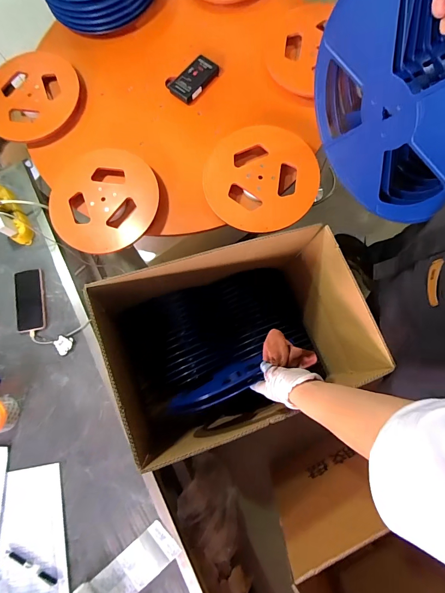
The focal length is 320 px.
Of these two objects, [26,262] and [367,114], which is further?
[26,262]

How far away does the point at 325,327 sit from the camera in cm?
91.2

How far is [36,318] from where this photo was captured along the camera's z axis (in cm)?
80.2

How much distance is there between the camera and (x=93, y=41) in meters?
0.883

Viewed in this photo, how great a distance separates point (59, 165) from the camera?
0.807 meters

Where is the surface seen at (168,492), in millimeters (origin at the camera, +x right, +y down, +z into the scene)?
(-165, 596, 976)

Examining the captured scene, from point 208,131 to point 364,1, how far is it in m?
0.483

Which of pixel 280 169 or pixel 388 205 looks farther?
pixel 280 169

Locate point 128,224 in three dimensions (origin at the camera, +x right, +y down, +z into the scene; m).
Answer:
(-0.224, -0.171, 0.766)

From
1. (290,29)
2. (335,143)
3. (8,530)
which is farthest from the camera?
(290,29)

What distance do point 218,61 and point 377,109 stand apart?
0.575 meters

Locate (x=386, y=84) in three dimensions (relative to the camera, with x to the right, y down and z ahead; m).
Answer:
(0.221, -0.287, 0.433)

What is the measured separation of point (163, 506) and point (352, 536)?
40.6 centimetres

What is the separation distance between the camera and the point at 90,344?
792mm

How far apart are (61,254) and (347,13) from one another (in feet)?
2.501

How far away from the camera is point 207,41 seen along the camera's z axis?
0.861 meters

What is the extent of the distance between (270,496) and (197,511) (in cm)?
30.4

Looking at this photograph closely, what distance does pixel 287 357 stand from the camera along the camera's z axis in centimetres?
57.3

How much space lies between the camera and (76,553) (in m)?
0.694

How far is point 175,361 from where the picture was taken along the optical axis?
81.2 centimetres

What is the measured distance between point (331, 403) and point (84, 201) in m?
0.703

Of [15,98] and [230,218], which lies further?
[15,98]

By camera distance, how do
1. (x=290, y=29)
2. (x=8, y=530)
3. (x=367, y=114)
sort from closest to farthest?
(x=367, y=114) → (x=8, y=530) → (x=290, y=29)
